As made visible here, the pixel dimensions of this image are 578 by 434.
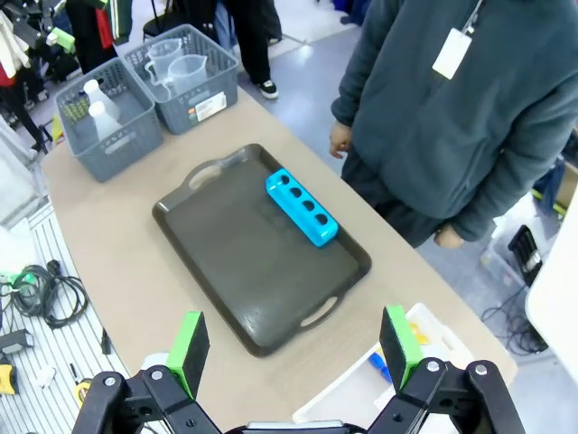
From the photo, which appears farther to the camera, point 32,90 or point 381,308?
point 32,90

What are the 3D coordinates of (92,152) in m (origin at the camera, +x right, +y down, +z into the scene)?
(-0.432, -0.156, 0.618)

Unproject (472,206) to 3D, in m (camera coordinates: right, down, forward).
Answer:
(0.413, -0.038, 0.661)

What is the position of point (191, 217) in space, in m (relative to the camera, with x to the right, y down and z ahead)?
(-0.209, -0.013, 0.673)

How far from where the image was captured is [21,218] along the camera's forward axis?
160.2cm

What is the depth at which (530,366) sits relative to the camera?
1.339m

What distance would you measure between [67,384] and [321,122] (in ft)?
6.246

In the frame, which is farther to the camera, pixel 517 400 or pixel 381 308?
pixel 517 400

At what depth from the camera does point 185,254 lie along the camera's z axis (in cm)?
62.8

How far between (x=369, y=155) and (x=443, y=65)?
29.4 centimetres

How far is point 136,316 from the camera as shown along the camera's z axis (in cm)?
57.8

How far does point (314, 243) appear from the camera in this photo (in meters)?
0.646

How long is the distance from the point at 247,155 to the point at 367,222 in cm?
30.9

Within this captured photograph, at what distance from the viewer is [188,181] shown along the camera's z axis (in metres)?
0.684

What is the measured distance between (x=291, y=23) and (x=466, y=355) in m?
2.969

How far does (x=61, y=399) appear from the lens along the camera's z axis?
59.9cm

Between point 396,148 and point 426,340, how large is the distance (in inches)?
15.44

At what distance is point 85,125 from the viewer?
31.42 inches

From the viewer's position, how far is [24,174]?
1615 mm

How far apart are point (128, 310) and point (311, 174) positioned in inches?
19.19

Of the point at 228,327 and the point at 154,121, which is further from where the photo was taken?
the point at 154,121

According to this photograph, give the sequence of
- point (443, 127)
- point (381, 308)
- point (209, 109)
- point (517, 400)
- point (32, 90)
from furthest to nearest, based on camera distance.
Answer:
point (32, 90)
point (517, 400)
point (209, 109)
point (381, 308)
point (443, 127)

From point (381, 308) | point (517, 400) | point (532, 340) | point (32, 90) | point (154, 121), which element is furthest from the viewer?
point (32, 90)
